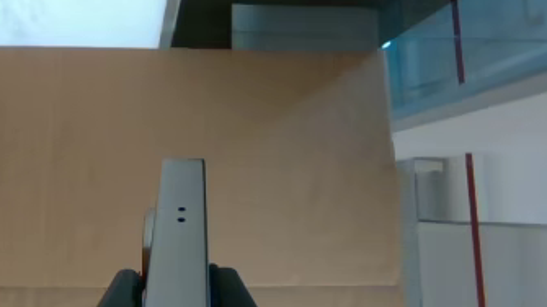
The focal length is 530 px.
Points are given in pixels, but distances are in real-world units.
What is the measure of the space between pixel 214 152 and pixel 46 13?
0.357m

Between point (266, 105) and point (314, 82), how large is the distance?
94 millimetres

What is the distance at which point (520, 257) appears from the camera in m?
3.063

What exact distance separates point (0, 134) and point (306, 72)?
1.778 ft

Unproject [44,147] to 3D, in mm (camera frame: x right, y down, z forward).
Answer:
(-388, -8, 855)

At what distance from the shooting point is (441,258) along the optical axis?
3.072m

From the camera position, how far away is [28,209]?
0.842 metres

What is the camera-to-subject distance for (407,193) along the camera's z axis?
326.8 centimetres

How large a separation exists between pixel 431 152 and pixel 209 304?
9.801 feet

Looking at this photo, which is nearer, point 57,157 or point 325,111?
point 57,157

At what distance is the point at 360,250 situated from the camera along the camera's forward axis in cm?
94.0

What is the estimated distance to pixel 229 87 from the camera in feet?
3.027

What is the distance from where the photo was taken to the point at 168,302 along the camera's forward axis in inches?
3.01

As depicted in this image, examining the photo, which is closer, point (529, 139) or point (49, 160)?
point (49, 160)

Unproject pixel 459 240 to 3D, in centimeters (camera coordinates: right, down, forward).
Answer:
(96.3, 45.5, 307.4)

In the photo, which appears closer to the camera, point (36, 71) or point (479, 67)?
point (36, 71)

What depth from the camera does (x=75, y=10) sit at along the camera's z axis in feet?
2.351
